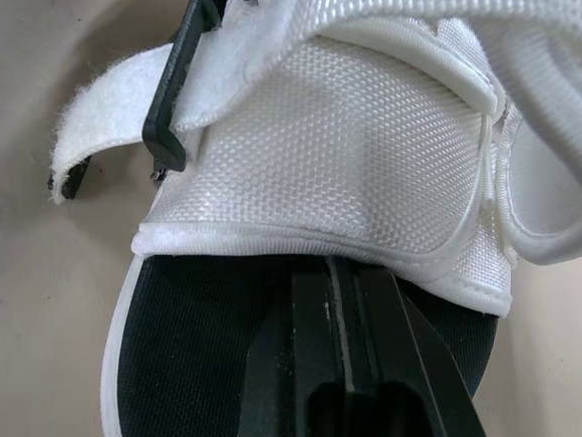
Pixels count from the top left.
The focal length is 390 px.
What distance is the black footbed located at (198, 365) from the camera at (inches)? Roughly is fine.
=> 3
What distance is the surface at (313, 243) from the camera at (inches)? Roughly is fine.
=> 3
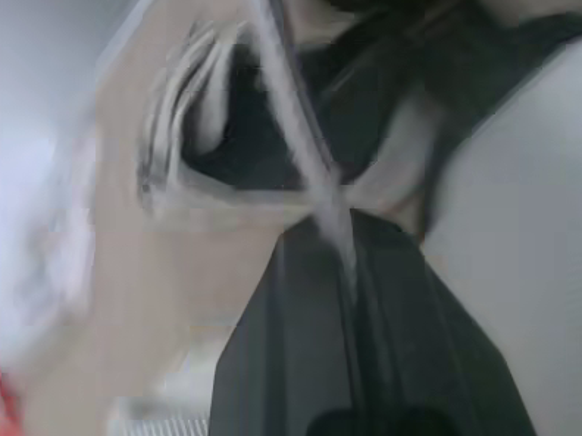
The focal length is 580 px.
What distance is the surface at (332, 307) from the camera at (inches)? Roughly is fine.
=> 3
